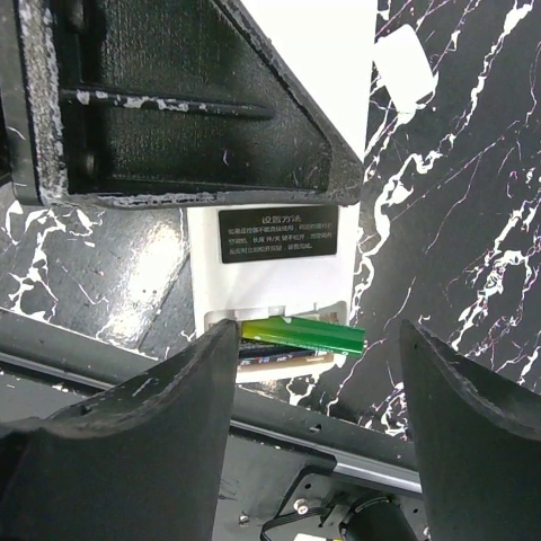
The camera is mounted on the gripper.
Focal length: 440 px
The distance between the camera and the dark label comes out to 14 centimeters.
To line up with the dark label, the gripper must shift left.
